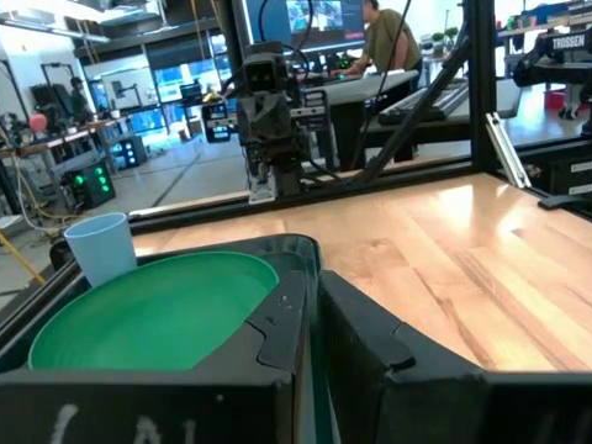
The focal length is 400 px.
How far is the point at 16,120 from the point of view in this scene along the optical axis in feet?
13.30

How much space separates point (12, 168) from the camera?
4.10 m

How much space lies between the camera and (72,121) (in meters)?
4.72

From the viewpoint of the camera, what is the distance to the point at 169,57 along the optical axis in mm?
5171

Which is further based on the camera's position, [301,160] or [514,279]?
[301,160]

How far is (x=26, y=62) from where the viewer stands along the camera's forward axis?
477.8cm

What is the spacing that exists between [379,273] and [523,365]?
19.0 centimetres

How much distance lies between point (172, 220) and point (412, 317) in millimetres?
534

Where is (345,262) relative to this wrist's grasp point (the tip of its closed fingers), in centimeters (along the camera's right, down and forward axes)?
(5.9, 3.1, 40.8)

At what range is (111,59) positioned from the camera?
5149mm

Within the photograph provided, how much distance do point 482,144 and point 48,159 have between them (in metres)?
4.47

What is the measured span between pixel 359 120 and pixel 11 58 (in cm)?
535.2

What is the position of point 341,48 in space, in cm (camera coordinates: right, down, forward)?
(15.7, -61.2, 142.3)

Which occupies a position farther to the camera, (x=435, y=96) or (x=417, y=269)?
(x=435, y=96)

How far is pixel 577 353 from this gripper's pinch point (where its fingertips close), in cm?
30.4

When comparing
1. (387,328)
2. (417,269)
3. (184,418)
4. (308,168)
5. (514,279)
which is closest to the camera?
(184,418)

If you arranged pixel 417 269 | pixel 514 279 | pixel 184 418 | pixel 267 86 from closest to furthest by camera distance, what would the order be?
1. pixel 184 418
2. pixel 514 279
3. pixel 417 269
4. pixel 267 86

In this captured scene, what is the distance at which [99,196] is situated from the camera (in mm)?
4452

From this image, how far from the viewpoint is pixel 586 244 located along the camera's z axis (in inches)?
17.99

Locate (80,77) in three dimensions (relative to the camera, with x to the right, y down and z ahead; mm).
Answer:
(-2827, -1903, 5074)

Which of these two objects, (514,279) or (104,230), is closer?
(514,279)

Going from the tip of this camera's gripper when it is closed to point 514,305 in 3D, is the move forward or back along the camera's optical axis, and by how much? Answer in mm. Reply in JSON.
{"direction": "forward", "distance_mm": 270}

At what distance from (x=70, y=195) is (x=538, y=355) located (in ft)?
15.91

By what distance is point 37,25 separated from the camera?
475.5 centimetres

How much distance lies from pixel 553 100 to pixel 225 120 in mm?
5345

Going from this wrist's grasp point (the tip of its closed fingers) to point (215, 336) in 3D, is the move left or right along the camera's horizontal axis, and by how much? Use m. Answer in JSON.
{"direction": "left", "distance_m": 0.087}

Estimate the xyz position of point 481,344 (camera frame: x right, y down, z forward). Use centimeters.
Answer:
(15.4, 10.2, 33.8)
